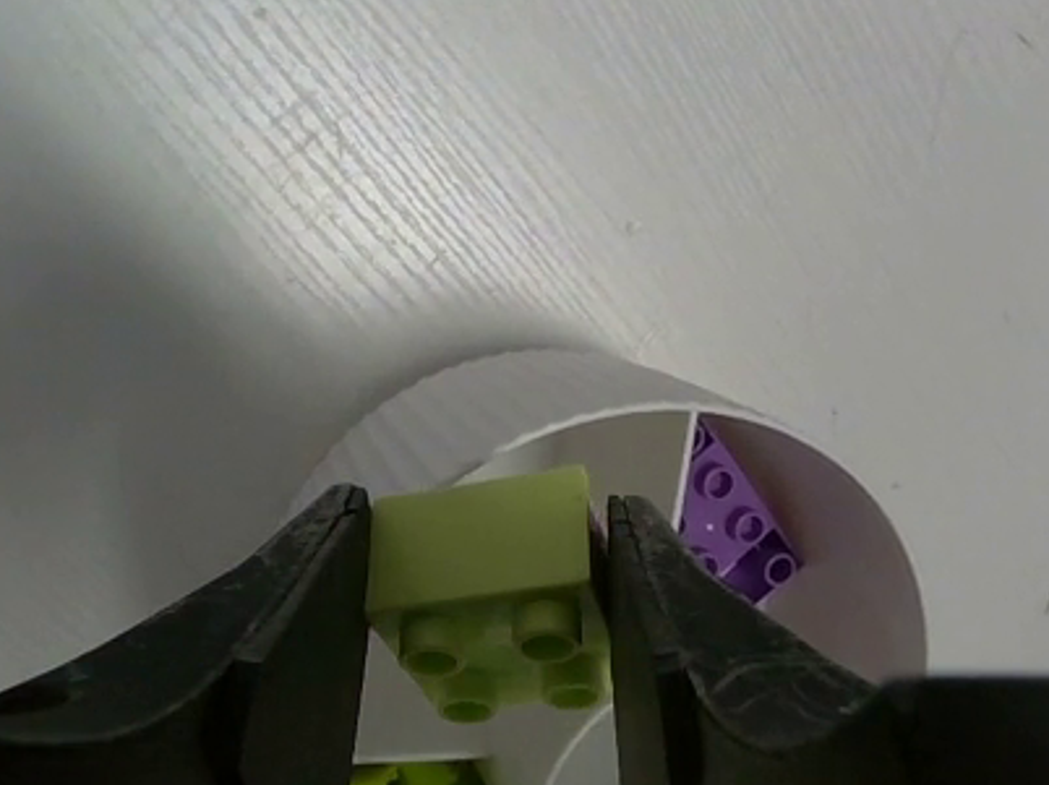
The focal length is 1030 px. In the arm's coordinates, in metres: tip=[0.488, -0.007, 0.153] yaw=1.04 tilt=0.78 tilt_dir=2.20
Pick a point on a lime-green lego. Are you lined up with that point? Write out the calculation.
Lime-green lego: pixel (481, 598)
Going straight down, the gripper lands at: (492, 516)
Offset right in the image: about -0.007 m
Offset up in the image: about -0.005 m
Image right, in the arm's axes = (cos(yaw), sin(yaw)) = (cos(1.04), sin(1.04)) = (0.506, 0.862)
Image up, in the arm's axes = (-sin(yaw), cos(yaw)) = (-0.862, 0.506)
Move = offset right * image right + offset up * image up = -0.007 * (0.506, 0.862) + (-0.005) * (-0.862, 0.506) = (0.001, -0.009) m
Goal = tip + move = (0.488, -0.007) + (0.001, -0.009) = (0.489, -0.016) m
Length of the move = sqrt(0.001^2 + (-0.009)^2) = 0.009 m
Lined up (within 0.02 m)? 0.009 < 0.02, so yes
